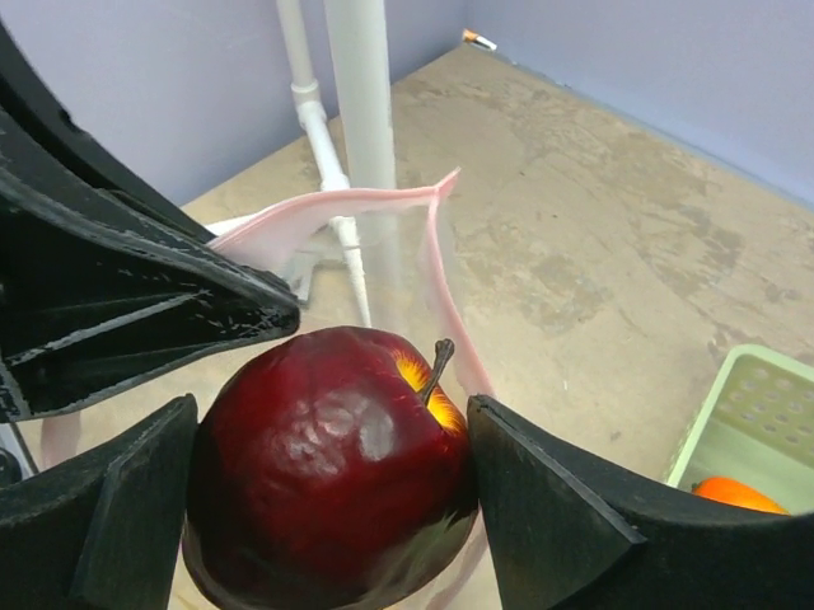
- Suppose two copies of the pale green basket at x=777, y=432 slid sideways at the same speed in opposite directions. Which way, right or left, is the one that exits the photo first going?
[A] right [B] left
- A
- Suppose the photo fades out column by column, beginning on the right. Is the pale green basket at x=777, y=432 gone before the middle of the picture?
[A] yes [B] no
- A
